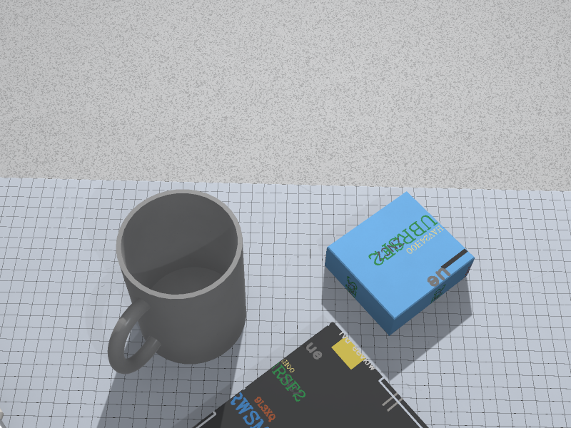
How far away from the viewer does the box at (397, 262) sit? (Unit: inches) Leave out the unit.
23.1
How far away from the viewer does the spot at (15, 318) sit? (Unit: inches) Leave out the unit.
23.3
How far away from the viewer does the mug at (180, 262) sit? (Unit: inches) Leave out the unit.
23.7
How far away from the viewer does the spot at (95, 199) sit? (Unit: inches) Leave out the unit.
25.4
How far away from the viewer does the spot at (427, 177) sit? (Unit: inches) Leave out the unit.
67.2
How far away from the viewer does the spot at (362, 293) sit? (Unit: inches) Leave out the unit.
23.1
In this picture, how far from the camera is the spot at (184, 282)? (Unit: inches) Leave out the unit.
23.8
